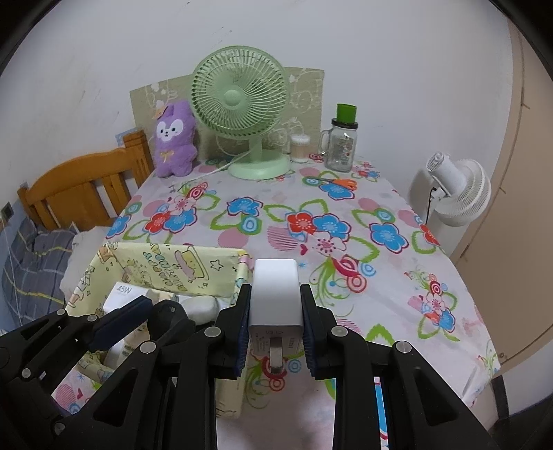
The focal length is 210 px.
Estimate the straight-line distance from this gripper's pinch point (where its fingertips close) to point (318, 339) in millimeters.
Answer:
58

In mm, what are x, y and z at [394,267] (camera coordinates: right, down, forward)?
(193, 49, 303)

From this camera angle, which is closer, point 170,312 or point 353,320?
point 170,312

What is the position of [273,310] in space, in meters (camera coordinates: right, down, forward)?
(-0.001, 0.034, 0.095)

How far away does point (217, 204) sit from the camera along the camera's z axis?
0.430 metres

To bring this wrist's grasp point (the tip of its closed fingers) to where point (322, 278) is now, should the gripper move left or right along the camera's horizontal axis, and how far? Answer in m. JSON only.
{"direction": "right", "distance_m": 0.067}

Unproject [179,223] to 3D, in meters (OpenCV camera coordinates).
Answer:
(-0.185, -0.026, 0.386)

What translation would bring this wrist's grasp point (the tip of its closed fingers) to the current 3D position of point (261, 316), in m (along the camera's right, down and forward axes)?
(-0.007, 0.000, -0.036)

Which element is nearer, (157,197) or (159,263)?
(159,263)

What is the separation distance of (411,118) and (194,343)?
84.2cm

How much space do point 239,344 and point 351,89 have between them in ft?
2.287

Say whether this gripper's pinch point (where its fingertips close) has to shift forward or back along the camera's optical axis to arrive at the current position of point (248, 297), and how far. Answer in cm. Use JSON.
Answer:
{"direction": "back", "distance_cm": 2.5}

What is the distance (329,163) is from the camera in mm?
538

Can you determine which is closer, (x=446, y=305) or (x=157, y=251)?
(x=157, y=251)

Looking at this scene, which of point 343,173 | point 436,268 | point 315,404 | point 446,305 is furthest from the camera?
point 343,173

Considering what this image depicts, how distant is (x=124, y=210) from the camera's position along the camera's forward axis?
430mm

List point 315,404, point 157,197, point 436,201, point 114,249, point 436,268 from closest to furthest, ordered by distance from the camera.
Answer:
point 315,404 → point 114,249 → point 436,268 → point 157,197 → point 436,201

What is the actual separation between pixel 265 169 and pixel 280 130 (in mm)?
184

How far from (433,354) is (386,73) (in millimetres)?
735

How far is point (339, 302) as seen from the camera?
0.264 metres

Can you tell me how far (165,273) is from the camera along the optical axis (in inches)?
8.92

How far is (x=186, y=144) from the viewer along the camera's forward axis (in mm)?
507

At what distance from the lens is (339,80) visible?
19.07 inches

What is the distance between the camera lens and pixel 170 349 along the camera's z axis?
0.069 meters

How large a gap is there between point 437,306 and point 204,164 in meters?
0.661

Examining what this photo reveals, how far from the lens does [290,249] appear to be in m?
0.334

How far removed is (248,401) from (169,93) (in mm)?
718
